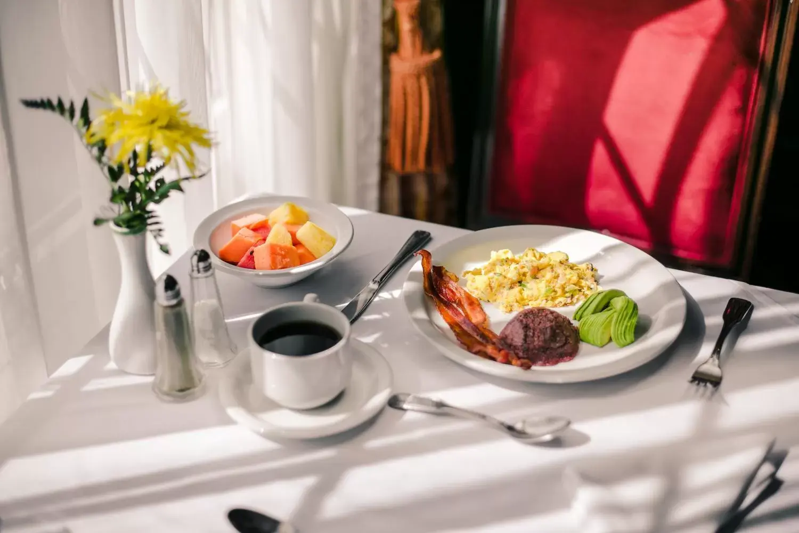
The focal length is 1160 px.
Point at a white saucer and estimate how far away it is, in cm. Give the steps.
Location: (316, 419)
Edges: (225, 409), (390, 390)
Size in pixels = √((390 − 225)² + (409 − 390)²) = 166 px
Actual size ≈ 15.0 cm
Distance from the camera = focal length × actual size / size in pixels = 1160 × 15.0 / 166 = 104.8 cm
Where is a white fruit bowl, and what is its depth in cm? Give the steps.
Location: (263, 206)
Edges: (194, 239), (351, 233)
Size in pixels = √((351 − 194)² + (239 − 233)²) = 157 px
Actual size ≈ 17.0 cm
Distance from the camera = focal length × actual size / size in pixels = 1160 × 17.0 / 157 = 125.6 cm
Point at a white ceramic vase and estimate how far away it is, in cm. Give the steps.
Location: (132, 307)
Edges: (126, 231), (134, 373)
Size in pixels = √((134 − 126)² + (373 − 231)²) = 142 px
Actual size ≈ 13.3 cm
Distance from the camera = focal length × actual size / size in pixels = 1160 × 13.3 / 142 = 108.6 cm
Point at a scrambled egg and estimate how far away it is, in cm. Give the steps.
Location: (530, 280)
Edges: (466, 280), (596, 280)
Size in pixels = 596 − 466 = 130 px
Actual size ≈ 13.5 cm
Distance from the camera = focal length × actual size / size in pixels = 1160 × 13.5 / 130 = 120.5 cm
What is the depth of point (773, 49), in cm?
158.1
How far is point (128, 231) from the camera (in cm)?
104.0
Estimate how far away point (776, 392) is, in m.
1.09
